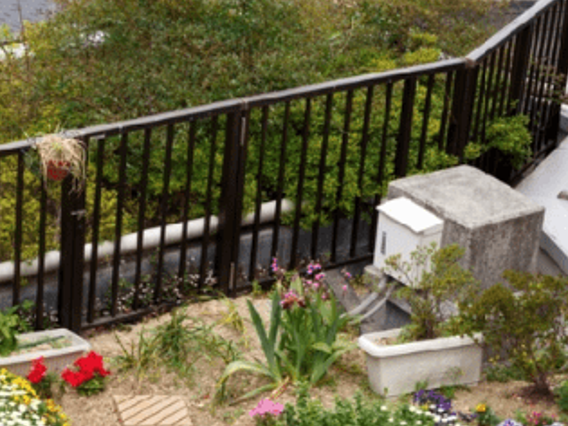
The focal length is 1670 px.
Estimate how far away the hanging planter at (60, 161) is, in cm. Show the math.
Opposite edges: (39, 158), (86, 158)
Actual size ≈ 26.2 cm
Apparent size = 86 - 39 = 47 px
Depth = focal length × actual size / apparent size = 1670 × 26.2 / 47 = 930.9 cm
